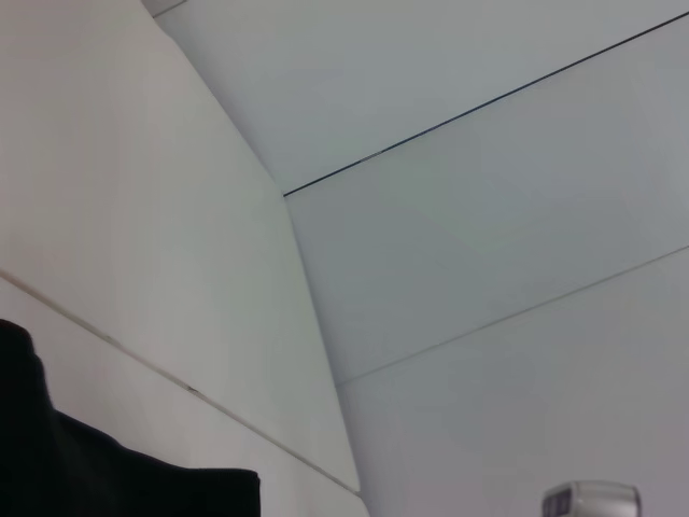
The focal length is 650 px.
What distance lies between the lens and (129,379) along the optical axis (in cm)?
46.3

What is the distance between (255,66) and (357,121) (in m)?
0.210

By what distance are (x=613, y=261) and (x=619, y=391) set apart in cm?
19.6

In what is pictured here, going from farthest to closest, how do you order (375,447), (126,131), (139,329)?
1. (375,447)
2. (126,131)
3. (139,329)

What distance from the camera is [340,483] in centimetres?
86.3

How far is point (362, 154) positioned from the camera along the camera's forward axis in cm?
120.8

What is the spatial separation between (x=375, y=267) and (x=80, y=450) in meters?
0.775

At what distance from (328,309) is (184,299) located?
52.5cm

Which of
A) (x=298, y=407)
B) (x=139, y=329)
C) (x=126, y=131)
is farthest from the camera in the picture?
(x=298, y=407)

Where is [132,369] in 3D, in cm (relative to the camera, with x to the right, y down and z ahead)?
(-14.5, 7.7, 47.1)

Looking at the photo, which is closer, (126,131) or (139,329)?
(139,329)

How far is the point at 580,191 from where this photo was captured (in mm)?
1042

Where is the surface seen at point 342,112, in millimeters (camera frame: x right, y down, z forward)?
(10, -260, 1135)

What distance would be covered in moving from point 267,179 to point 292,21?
27.4cm

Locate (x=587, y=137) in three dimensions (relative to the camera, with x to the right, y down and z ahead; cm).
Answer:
(40.8, -20.5, 107.7)

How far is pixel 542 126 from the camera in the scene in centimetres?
111.5

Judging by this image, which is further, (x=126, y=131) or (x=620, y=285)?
(x=620, y=285)

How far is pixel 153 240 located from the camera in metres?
0.591

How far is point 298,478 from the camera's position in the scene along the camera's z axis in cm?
71.6

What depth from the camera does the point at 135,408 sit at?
0.453 m

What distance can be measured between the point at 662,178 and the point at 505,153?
243 millimetres

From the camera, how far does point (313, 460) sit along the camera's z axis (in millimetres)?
789
